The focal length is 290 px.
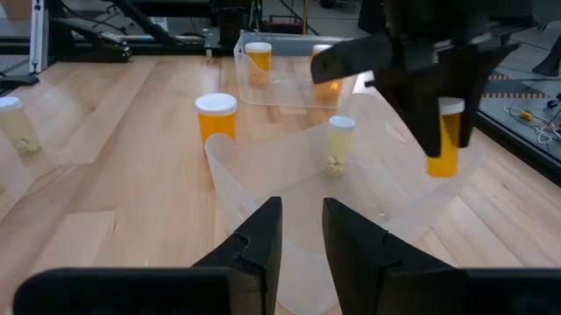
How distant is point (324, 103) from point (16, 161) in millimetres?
414

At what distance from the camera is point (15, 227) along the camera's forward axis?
0.791 feet

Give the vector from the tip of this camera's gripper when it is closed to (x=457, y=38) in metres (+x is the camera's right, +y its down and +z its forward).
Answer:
(0.104, -0.095, 0.070)

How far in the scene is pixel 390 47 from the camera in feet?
0.59

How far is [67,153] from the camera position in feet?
1.09

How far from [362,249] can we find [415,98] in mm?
162

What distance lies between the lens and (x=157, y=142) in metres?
0.36

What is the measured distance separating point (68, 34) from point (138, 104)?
0.28 metres

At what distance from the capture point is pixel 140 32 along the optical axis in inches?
26.39

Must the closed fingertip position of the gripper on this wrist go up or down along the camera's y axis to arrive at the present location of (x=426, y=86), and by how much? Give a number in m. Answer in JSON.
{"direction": "up", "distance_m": 0.068}

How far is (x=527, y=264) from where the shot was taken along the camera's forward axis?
0.24 meters

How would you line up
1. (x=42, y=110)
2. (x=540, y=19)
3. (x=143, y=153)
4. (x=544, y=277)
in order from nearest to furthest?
(x=544, y=277)
(x=540, y=19)
(x=143, y=153)
(x=42, y=110)

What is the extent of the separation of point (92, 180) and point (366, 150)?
308 millimetres

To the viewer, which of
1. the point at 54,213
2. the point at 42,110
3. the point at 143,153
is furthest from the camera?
the point at 42,110

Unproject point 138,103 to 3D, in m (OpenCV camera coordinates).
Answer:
(-0.222, -0.089, 0.450)

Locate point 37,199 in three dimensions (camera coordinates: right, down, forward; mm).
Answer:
(-230, 39, 269)

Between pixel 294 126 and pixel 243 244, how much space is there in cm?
35.8

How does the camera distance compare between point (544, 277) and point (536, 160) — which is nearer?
point (544, 277)

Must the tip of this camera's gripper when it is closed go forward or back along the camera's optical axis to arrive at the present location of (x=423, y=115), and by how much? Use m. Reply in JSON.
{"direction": "forward", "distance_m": 0.096}

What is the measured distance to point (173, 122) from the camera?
16.14 inches

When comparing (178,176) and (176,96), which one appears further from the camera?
(176,96)

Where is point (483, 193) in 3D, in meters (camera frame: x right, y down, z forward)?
(0.232, 0.039, 0.317)

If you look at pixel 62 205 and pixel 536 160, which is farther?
pixel 536 160

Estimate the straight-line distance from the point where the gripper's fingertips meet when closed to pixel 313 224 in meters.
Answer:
0.16

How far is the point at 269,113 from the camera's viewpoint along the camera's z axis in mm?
448

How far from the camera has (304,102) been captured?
0.47 metres

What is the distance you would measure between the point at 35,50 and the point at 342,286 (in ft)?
2.28
